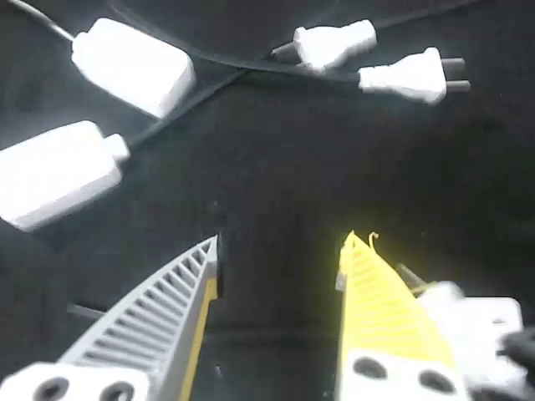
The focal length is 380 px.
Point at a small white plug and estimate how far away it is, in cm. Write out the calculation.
Pixel: (416, 77)
Endpoints: (406, 57), (419, 99)
Apparent size = √((419 - 406)² + (99 - 57)²) = 44 px
Physical size ≈ 2.1 cm
Depth = focal length × physical size / apparent size = 380 × 2.1 / 44 = 18.1 cm
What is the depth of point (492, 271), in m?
0.17
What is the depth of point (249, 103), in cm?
18.9
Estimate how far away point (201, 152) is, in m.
0.18
